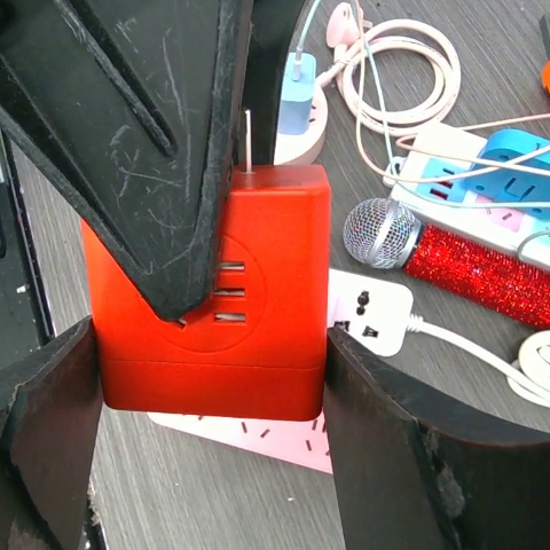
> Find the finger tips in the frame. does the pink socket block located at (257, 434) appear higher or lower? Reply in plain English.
The pink socket block located at (257, 434) is lower in the frame.
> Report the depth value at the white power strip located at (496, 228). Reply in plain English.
Somewhere near 0.348 m.
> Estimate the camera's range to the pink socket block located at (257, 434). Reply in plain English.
It's roughly 0.317 m from the lens.
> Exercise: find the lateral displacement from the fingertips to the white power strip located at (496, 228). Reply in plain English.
My estimate is 0.194 m to the right.
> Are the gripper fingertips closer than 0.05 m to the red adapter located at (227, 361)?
yes
